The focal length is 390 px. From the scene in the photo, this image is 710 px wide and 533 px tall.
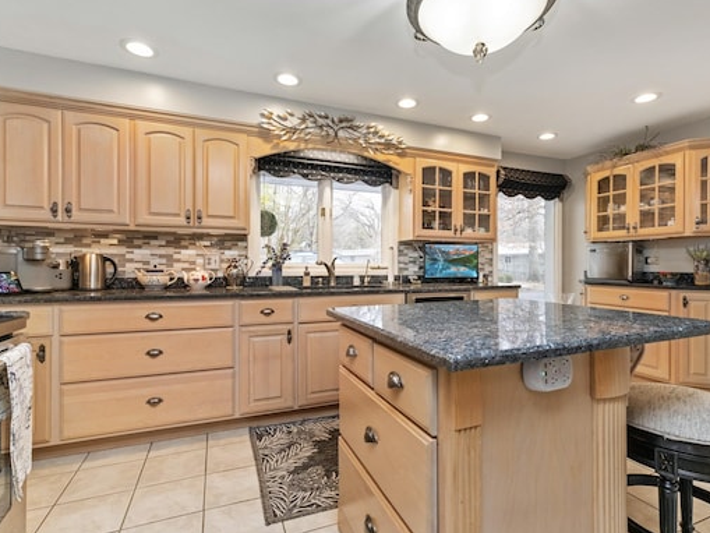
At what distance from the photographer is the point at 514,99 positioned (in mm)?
2949

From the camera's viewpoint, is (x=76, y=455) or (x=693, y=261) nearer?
(x=76, y=455)

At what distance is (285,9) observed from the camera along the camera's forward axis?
6.51ft

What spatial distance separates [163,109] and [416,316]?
7.95 feet

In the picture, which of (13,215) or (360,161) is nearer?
(13,215)

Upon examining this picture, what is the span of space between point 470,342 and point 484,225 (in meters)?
3.05

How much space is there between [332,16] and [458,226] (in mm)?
2173

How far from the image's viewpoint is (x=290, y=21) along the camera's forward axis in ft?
6.85

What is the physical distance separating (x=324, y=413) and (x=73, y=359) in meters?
1.60

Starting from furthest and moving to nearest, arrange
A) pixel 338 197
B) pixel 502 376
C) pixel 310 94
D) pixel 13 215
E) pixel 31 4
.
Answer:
pixel 338 197 → pixel 310 94 → pixel 13 215 → pixel 31 4 → pixel 502 376

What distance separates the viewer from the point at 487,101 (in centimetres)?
299

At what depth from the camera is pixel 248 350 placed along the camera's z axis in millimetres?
2667

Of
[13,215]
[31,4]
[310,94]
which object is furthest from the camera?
[310,94]

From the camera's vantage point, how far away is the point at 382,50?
2.33 m

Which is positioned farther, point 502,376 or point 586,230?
point 586,230

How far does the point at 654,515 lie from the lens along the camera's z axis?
5.40 ft

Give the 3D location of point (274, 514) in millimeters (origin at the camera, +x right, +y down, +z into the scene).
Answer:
(-353, 1105, 1785)

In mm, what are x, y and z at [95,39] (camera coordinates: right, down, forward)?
(-1507, -1331, 2332)

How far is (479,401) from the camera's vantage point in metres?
0.91

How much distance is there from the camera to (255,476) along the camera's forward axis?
6.91 feet

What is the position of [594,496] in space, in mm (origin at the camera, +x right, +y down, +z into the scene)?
(704, 669, 1097)

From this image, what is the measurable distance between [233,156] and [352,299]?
140cm

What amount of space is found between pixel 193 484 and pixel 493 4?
8.26ft
